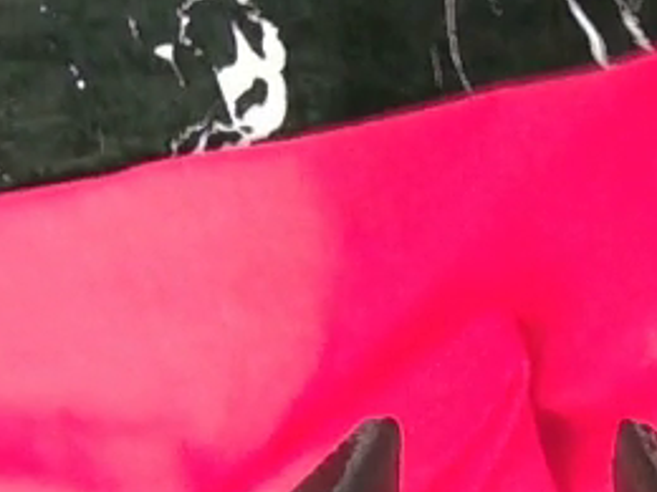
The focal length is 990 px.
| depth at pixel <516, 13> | 0.237m |
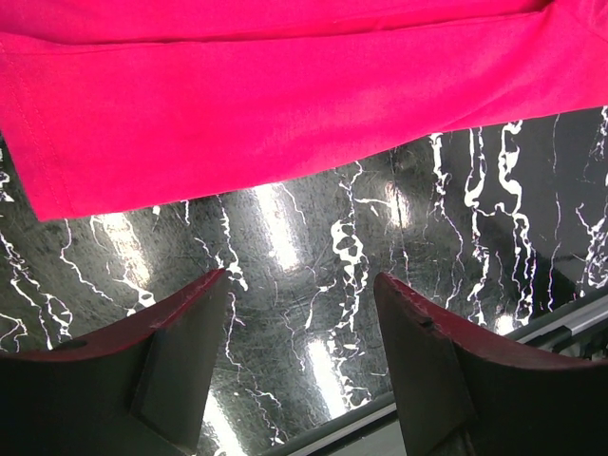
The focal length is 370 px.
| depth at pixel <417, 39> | 0.259m |
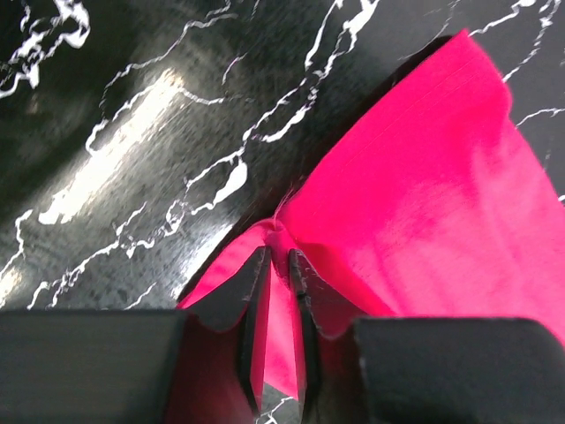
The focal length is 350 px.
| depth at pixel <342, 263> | 0.182m |
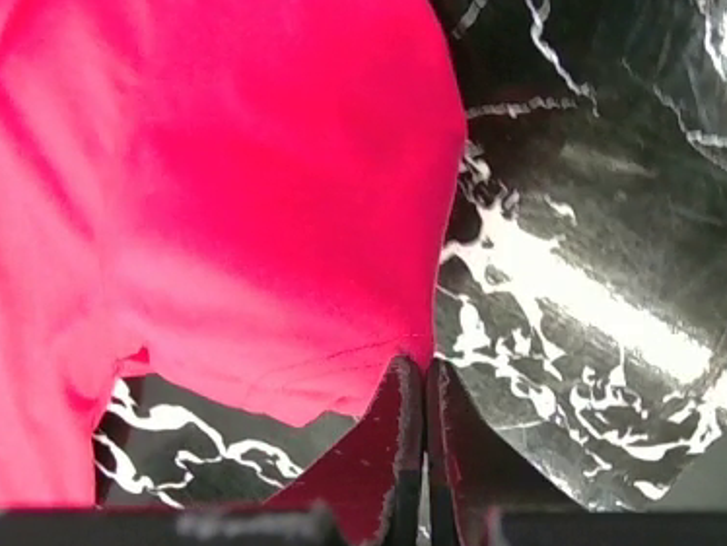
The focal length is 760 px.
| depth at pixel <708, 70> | 0.197m |
